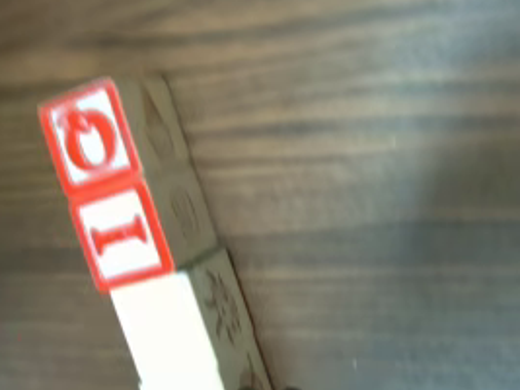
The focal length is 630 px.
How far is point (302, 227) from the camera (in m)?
0.200
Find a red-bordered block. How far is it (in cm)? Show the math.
Location: (82, 116)
Opposite edges: (74, 91), (104, 183)
Apparent span = √((104 - 74)² + (183 - 91)²) = 97 px
Actual span ≈ 2.9 cm
Depth = focal length × actual span / apparent span = 630 × 2.9 / 97 = 18.8 cm
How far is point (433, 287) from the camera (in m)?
0.188
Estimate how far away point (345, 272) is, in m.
0.197
